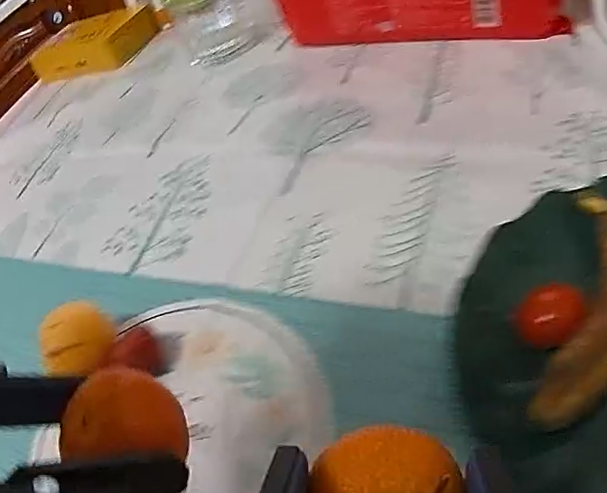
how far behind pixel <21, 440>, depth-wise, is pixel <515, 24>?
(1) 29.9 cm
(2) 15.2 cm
(2)

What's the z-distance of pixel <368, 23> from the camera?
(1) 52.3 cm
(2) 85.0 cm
(1)

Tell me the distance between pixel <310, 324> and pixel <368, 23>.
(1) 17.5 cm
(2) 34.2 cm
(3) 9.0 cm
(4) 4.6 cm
(2)

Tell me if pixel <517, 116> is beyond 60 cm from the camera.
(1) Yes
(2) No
(2)

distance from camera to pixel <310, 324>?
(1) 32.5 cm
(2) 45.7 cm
(1)

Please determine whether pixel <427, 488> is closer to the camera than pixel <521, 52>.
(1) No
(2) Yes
(2)

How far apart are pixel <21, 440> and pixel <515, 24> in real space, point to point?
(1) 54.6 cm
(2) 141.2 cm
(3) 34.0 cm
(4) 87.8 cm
(1)

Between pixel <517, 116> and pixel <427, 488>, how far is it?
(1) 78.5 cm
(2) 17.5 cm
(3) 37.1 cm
(3)

